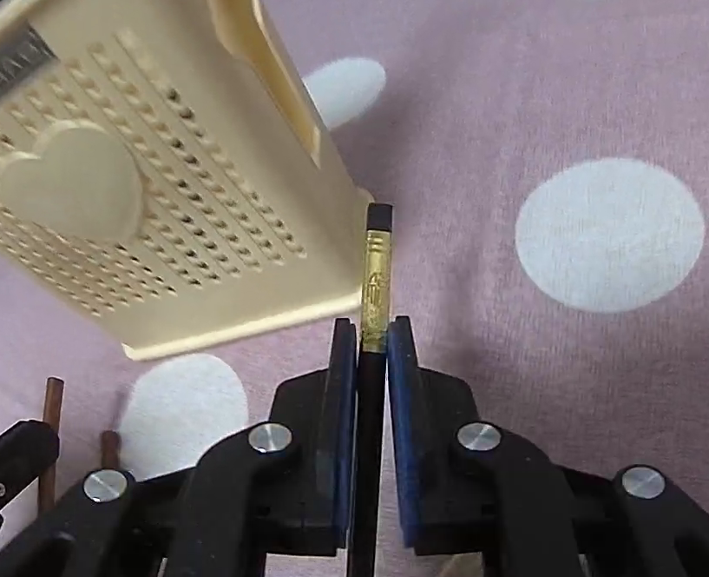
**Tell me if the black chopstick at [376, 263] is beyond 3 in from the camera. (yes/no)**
Yes.

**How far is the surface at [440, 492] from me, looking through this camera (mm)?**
73 mm.

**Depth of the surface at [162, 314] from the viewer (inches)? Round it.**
8 in.

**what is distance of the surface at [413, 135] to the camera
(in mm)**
248 mm.

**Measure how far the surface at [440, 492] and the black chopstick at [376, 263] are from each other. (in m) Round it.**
0.08 m.

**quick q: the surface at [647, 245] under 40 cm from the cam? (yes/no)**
Yes.

